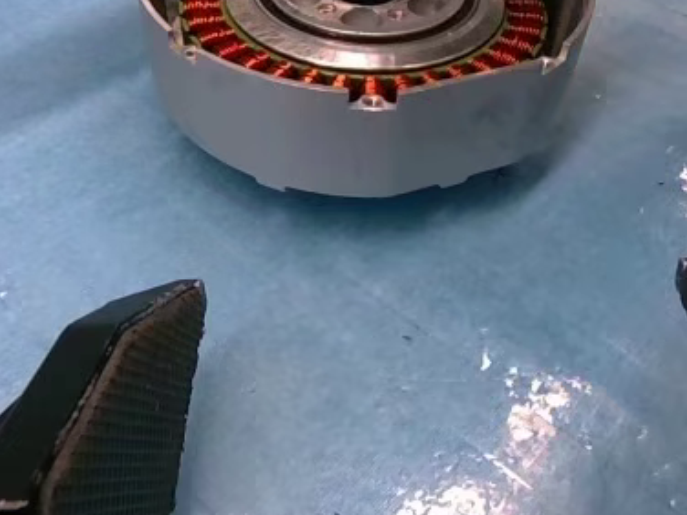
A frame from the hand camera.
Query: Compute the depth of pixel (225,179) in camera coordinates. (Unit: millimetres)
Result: 149 mm
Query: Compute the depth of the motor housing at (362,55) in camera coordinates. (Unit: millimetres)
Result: 131 mm
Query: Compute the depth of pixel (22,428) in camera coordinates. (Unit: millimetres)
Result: 70 mm
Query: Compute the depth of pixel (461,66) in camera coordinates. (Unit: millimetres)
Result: 132 mm
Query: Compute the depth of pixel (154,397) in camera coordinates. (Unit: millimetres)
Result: 89 mm
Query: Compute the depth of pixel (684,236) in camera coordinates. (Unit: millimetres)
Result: 148 mm
